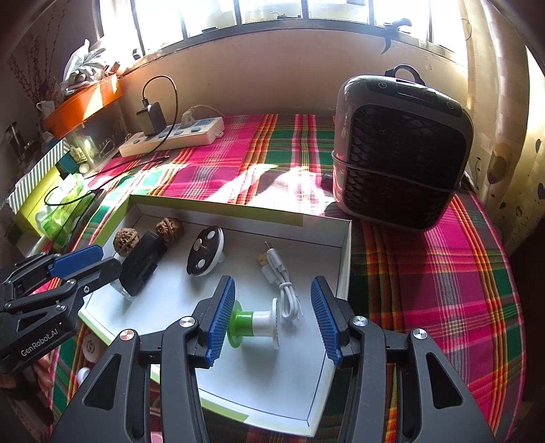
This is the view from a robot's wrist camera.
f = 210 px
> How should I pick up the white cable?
Grip it gently around its bundled middle, without pulling on the loose ends.
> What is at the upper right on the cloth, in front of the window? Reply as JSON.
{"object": "dark ribbed case with rounded corners"}
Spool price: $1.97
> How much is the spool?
The spool costs $1.97.
> Which of the green-and-white spool at (255, 324) and the spot at (335, 246) is the camera farther from?
spot at (335, 246)
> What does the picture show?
A white box holding several small objects sits on a plaid cloth by a window, with black gripper fingers in the foreground.
